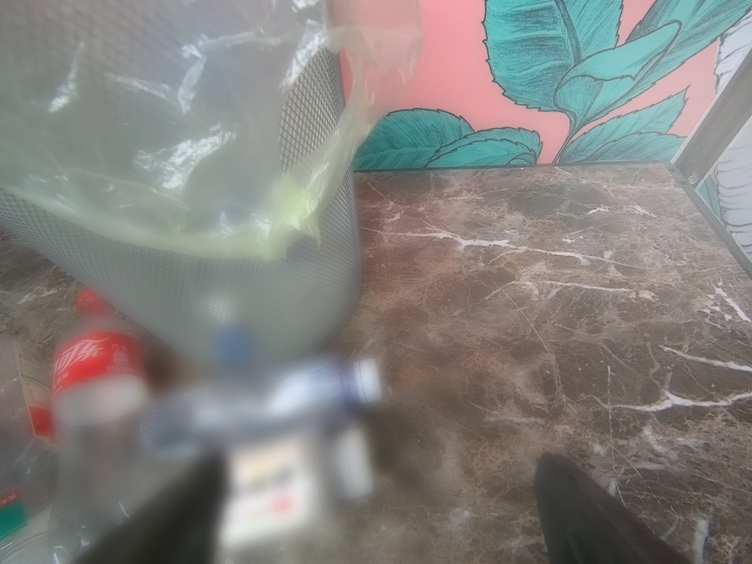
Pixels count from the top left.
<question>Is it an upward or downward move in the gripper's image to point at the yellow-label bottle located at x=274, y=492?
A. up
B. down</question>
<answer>B. down</answer>
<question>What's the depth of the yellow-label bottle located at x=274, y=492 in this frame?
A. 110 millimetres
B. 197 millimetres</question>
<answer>B. 197 millimetres</answer>
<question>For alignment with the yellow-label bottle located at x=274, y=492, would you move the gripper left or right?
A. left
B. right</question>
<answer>A. left</answer>
